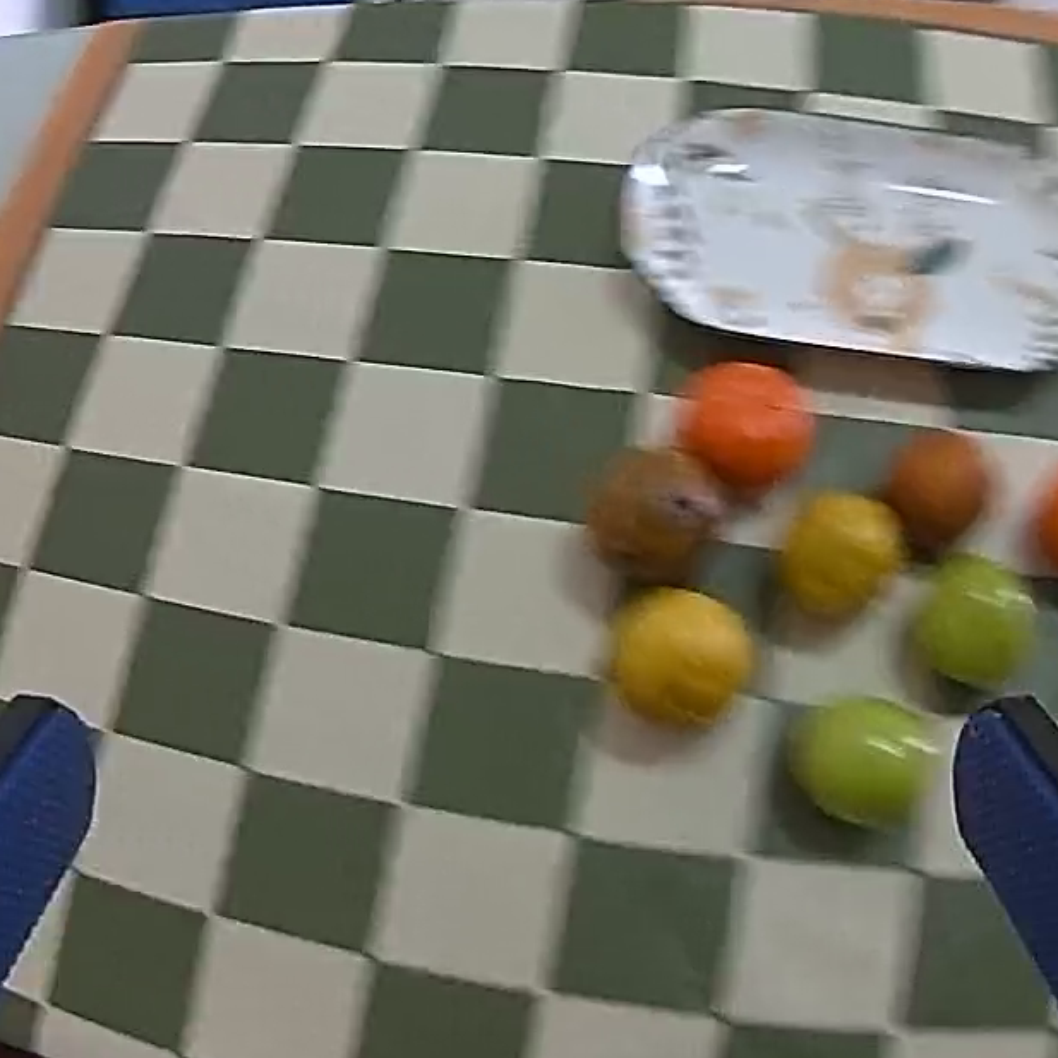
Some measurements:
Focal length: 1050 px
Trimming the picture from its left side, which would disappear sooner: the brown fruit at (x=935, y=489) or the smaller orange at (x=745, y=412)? the smaller orange
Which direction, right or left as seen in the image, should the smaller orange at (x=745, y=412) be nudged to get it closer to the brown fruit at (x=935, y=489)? right
